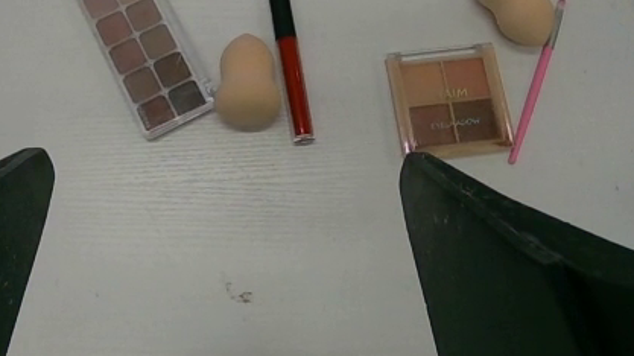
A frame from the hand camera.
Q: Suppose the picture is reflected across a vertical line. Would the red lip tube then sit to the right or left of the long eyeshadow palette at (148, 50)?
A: Left
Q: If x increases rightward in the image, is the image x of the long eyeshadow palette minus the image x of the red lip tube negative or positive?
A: Negative
